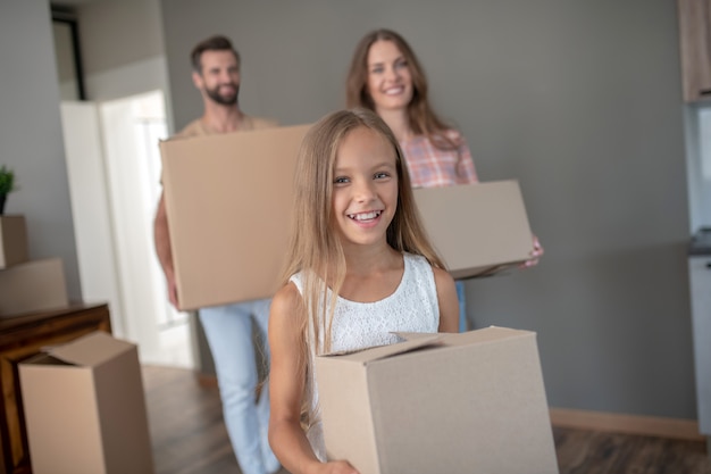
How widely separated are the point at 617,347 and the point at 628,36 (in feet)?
3.78

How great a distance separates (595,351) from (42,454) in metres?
1.98

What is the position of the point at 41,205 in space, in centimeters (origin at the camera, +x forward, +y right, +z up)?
(279, -122, 12)

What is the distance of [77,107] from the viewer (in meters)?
4.56

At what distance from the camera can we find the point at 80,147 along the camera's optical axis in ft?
15.1

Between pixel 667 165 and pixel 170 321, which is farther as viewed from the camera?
pixel 170 321

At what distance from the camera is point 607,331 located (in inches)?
108

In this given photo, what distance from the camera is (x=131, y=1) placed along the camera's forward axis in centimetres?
435

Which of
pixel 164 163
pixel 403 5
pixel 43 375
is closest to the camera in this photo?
pixel 164 163

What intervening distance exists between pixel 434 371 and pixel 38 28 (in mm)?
2587

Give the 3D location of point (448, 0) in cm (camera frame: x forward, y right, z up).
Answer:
(294, 38, 97)

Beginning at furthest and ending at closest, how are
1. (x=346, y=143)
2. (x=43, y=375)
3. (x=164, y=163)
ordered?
(x=43, y=375) → (x=164, y=163) → (x=346, y=143)

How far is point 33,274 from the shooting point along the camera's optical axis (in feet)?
8.21

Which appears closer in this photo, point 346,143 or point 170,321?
point 346,143

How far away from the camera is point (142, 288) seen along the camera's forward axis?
4805 mm

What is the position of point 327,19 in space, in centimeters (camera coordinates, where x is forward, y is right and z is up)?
(325, -13, 98)

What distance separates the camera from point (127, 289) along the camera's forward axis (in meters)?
4.83

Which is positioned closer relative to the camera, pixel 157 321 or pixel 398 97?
pixel 398 97

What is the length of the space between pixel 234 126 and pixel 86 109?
2.64 m

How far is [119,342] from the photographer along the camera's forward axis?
223 centimetres

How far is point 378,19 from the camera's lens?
311cm

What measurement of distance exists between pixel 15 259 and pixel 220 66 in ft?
3.09

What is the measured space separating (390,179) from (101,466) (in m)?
1.30
